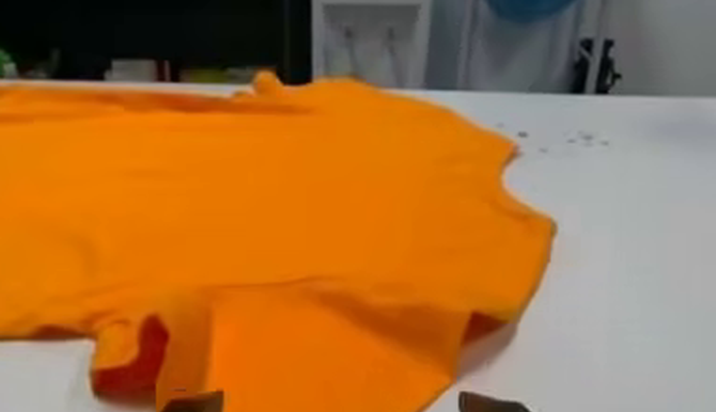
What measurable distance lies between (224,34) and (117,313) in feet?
6.092

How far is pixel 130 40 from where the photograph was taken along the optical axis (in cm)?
202.8

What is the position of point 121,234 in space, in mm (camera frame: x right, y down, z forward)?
(-143, 17, 361)

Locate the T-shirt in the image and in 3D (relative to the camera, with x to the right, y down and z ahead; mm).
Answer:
[175, 209], at (-120, 3, 396)

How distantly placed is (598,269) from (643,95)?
6.138ft

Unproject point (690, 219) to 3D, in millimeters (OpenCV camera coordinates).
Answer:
(212, 9, 410)

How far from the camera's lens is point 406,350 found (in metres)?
0.258

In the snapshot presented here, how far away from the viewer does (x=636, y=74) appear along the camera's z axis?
1.992m

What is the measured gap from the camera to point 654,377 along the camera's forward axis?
260 mm

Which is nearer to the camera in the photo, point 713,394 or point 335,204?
point 713,394

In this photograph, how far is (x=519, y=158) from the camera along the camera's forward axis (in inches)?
19.91

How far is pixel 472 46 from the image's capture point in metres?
1.993

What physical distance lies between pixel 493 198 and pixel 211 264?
0.643 feet

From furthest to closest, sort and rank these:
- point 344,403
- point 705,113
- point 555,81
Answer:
point 555,81
point 705,113
point 344,403

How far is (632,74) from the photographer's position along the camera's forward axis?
1992 millimetres

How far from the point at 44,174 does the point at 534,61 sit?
70.68 inches

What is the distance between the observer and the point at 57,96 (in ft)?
2.032

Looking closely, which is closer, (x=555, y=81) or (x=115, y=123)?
(x=115, y=123)
